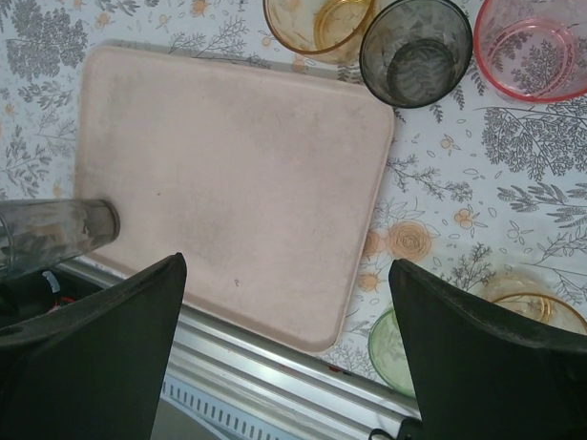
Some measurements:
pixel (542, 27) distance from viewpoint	11.2 inches
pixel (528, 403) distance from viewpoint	2.5 inches
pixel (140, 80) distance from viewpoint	16.9 inches
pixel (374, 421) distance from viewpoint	15.3 inches
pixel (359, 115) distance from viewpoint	13.5 inches
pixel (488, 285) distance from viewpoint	12.5 inches
